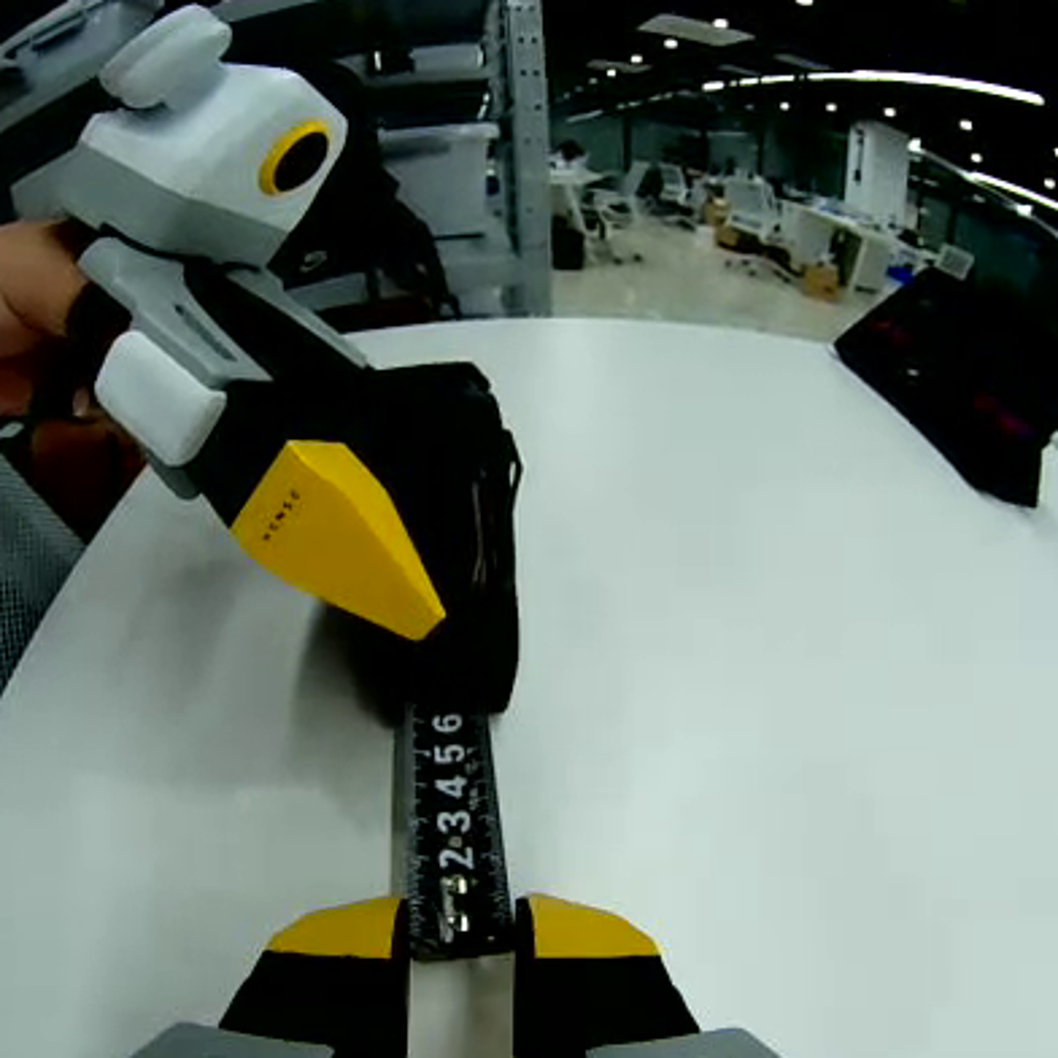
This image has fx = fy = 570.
In this picture, how far from the camera is the blade? No need to be exact. 121 mm.
Looking at the blade, how wide is it? No need to be exact. 22 mm.
How far does the blade at (452, 832) sit from the case at (452, 527)? No need to be exact. 74 mm.
